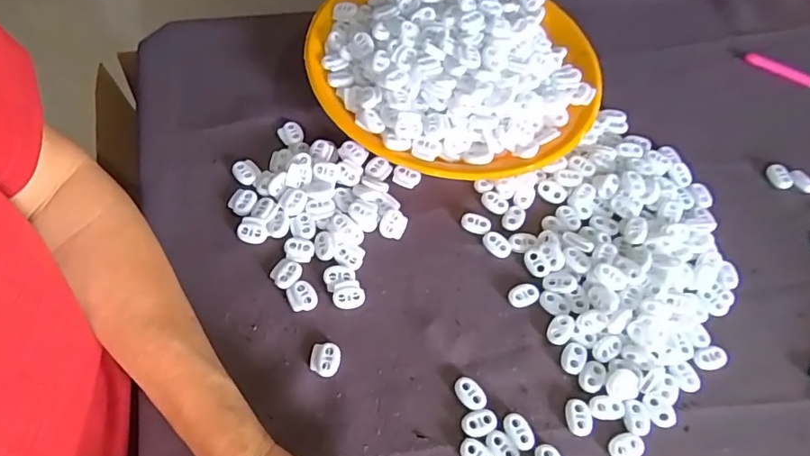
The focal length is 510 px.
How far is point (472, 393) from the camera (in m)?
0.333
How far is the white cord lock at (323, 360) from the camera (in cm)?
34.0
